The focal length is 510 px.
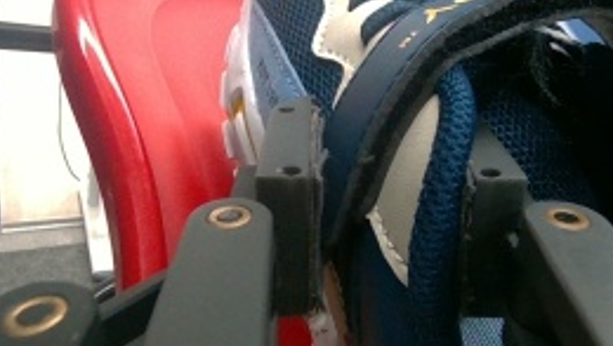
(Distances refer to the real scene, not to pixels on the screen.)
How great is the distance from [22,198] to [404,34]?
6.214 ft

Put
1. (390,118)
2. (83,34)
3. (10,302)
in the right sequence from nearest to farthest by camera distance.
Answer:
(10,302) → (390,118) → (83,34)

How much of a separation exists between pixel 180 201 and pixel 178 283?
0.118 meters

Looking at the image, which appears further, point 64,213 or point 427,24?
point 64,213

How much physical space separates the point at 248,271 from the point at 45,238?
1739mm

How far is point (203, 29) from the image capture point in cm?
22.9

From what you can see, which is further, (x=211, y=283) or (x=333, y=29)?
(x=333, y=29)

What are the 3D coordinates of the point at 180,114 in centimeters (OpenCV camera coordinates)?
(-4.8, -2.3, 20.0)

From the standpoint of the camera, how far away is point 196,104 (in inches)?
8.17

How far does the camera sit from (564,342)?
0.203ft

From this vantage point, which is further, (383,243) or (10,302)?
(383,243)

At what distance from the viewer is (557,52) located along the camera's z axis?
108 mm

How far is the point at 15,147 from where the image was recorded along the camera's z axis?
1.737 metres

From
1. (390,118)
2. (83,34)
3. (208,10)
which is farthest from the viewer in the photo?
(208,10)

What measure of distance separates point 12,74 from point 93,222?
1.683ft

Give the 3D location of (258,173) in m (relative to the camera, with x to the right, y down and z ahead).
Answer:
(-0.008, 0.000, 0.084)

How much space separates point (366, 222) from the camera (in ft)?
0.290

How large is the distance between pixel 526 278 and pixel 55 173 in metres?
2.004

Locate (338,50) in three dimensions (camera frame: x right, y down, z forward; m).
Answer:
(0.008, -0.029, 0.118)

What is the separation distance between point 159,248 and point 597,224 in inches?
5.29

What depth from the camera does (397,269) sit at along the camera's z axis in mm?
83

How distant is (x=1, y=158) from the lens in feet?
5.041

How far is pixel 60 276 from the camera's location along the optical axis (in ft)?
4.912
